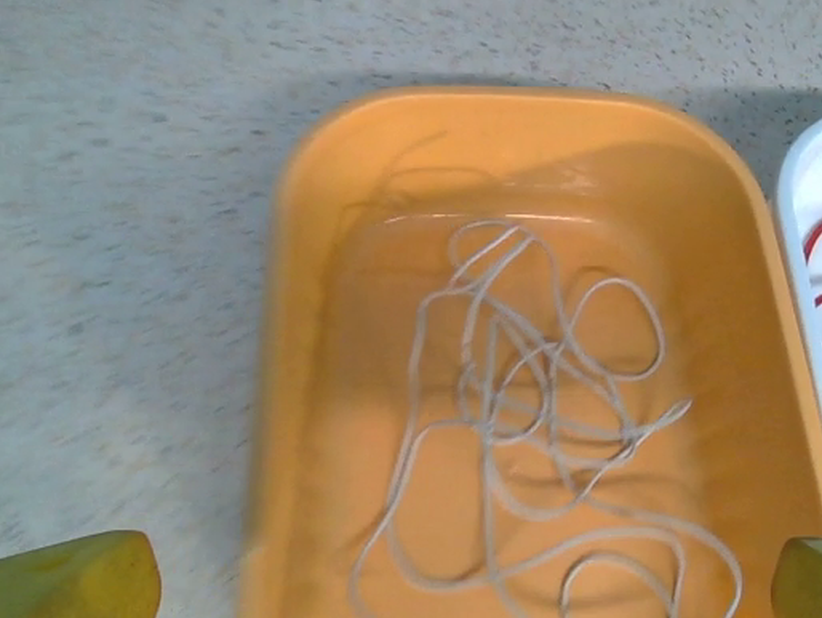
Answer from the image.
the orange bin at <271, 439> L-R distance from jaws (inches; positive means left): 2.1
the orange bin at <271, 439> depth value (inches): 6.7
